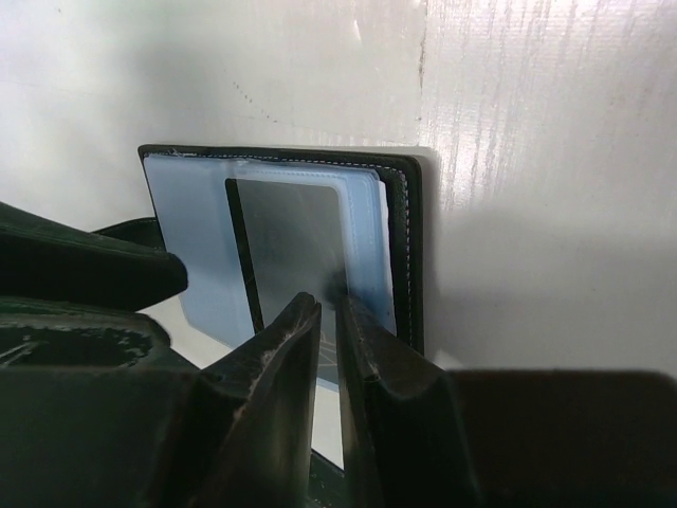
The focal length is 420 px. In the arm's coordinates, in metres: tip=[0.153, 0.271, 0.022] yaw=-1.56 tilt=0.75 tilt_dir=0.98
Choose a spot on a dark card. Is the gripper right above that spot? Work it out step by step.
Dark card: pixel (288, 238)
Where the gripper would land: (336, 297)
Gap right in the picture ≈ -0.023 m
Gap up in the picture ≈ 0.017 m
Picture right, in the arm's axes = (cos(yaw), sin(yaw)) = (cos(-1.56), sin(-1.56)) = (0.011, -1.000)
Picture up, in the arm's axes = (-sin(yaw), cos(yaw)) = (1.000, 0.011)
Move = gap right · picture right + gap up · picture up = -0.023 · (0.011, -1.000) + 0.017 · (1.000, 0.011) = (0.017, 0.023) m
New position = tip + move = (0.153, 0.271) + (0.017, 0.023) = (0.170, 0.294) m
Length of the move = √(0.017² + 0.023²) = 0.029 m
Lined up (within 0.02 m)? 0.029 ≥ 0.02, so no
